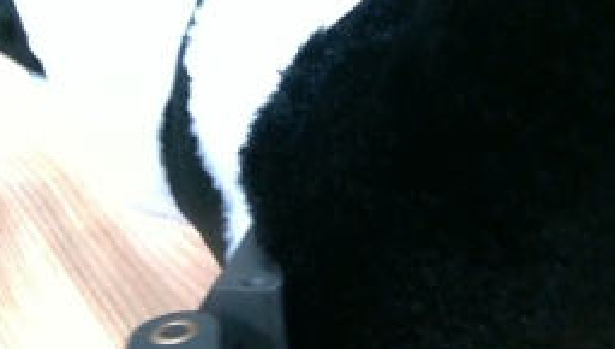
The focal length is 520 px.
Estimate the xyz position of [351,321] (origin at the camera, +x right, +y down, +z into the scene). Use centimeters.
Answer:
(0.8, 2.6, 9.0)

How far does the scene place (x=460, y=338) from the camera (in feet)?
0.257

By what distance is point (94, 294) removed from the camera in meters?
0.263

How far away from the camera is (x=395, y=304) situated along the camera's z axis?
84 mm

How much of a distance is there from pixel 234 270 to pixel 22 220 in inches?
10.87

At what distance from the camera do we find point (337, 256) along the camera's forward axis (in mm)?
89

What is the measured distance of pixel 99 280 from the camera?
0.884 ft

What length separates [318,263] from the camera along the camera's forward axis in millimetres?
84

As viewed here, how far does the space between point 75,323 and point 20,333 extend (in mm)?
26

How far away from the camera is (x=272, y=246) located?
0.084m

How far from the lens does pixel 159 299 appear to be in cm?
25.3

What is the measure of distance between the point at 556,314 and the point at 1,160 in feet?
1.212

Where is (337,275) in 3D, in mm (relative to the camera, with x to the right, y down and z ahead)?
(5, 18, 90)

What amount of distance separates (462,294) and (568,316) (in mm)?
16

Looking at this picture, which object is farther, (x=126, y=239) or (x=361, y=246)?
(x=126, y=239)

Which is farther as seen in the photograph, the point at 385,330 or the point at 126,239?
the point at 126,239

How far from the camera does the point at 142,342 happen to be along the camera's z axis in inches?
2.64

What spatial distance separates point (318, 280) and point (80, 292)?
22.0 centimetres

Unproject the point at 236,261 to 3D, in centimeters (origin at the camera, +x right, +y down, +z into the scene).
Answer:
(-1.1, 1.4, 8.3)
